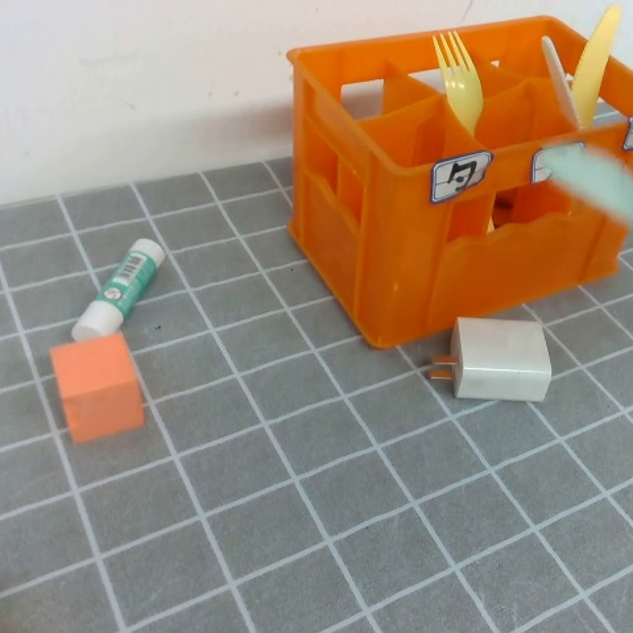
Any idea how far the cream-white plastic knife at (557, 78) is from the pale yellow plastic fork at (458, 82)? Roughly is fine. Reply in plain English. Straight-line distance, the cream-white plastic knife at (557, 78) to the pale yellow plastic fork at (458, 82): 6 centimeters.
Check whether the white plug-in charger block at (501, 360) measures more than 3 centimeters from side to side. Yes
How far would I have to move to get from the white plug-in charger block at (501, 360) to the pale yellow plastic knife at (599, 50) in a straight line? Roughly is fine. Reply in plain English. distance from the white plug-in charger block at (501, 360) to the pale yellow plastic knife at (599, 50) is roughly 20 centimeters
